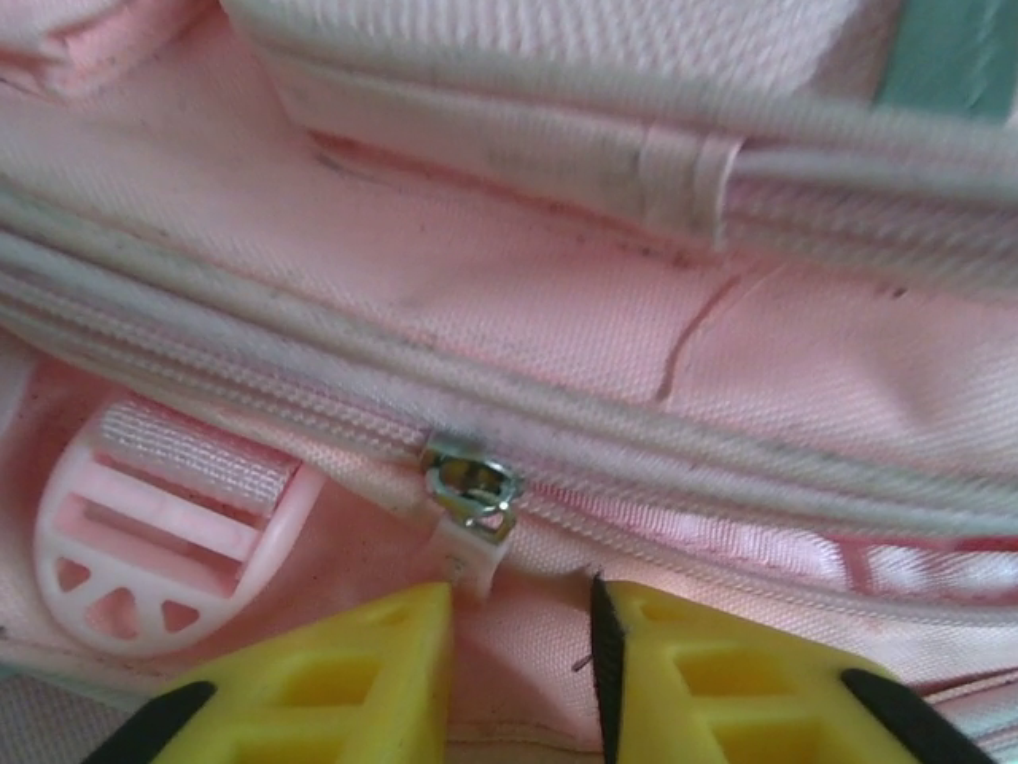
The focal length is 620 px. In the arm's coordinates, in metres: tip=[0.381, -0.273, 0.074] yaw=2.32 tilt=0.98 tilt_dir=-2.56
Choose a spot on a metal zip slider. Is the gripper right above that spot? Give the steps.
Metal zip slider: at (473, 483)
Going straight down, the gripper lands at: (523, 611)
Error right in the picture ~ -0.011 m
Error up in the picture ~ 0.013 m
Picture right, in the arm's axes = (cos(yaw), sin(yaw)) = (cos(2.32), sin(2.32)) = (-0.681, 0.732)
Picture up, in the arm's axes = (-sin(yaw), cos(yaw)) = (-0.732, -0.681)
Move = error right * picture right + error up * picture up = -0.011 * (-0.681, 0.732) + 0.013 * (-0.732, -0.681) = (-0.002, -0.017) m
Goal = tip + move = (0.381, -0.273) + (-0.002, -0.017) = (0.379, -0.290) m
Distance to move = sqrt((-0.002)**2 + (-0.017)**2) = 0.017 m
Lined up (within 0.02 m)? 0.017 < 0.02, so yes
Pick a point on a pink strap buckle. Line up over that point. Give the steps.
Pink strap buckle: at (145, 534)
Going straight down, the gripper lands at: (523, 611)
Error right in the picture ~ -0.056 m
Error up in the picture ~ 0.009 m
Picture right, in the arm's axes = (cos(yaw), sin(yaw)) = (cos(2.32), sin(2.32)) = (-0.681, 0.732)
Picture up, in the arm's axes = (-sin(yaw), cos(yaw)) = (-0.732, -0.681)
Move = error right * picture right + error up * picture up = -0.056 * (-0.681, 0.732) + 0.009 * (-0.732, -0.681) = (0.032, -0.047) m
Goal = tip + move = (0.381, -0.273) + (0.032, -0.047) = (0.413, -0.320) m
Distance to move = sqrt(0.032**2 + (-0.047)**2) = 0.057 m
Lined up already (within 0.02 m)? 0.057 >= 0.02, so no
